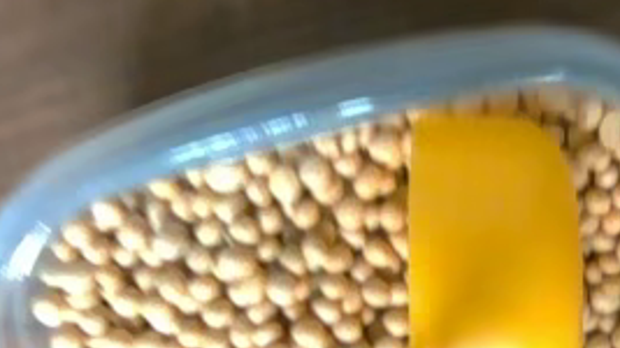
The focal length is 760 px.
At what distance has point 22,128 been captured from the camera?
22.7 centimetres

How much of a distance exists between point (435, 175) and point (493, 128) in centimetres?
1.5

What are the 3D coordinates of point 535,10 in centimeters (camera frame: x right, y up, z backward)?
(6.0, 4.4, -19.5)

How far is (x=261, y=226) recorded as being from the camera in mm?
161

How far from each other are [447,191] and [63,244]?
8.6 cm

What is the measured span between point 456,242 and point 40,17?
0.14 meters

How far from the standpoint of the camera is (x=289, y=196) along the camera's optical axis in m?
0.16

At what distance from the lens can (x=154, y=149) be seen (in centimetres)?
15.1

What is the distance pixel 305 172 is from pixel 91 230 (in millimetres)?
48

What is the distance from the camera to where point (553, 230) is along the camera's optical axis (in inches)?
4.96

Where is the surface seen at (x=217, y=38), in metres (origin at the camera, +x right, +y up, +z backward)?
(-0.024, 0.037, -0.211)

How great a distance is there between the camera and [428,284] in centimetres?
12.6

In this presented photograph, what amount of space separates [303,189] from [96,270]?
49 millimetres

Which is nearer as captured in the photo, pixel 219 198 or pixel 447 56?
pixel 447 56

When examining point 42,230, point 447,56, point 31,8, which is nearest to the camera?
point 447,56

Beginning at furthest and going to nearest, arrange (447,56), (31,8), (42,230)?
1. (31,8)
2. (42,230)
3. (447,56)

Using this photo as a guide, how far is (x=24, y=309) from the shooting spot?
0.17 meters

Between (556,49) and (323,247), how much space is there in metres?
0.06

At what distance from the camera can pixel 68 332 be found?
0.17 metres

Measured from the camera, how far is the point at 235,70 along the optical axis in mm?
213

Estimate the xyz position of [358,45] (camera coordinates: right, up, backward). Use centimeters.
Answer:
(1.4, 3.5, -20.5)
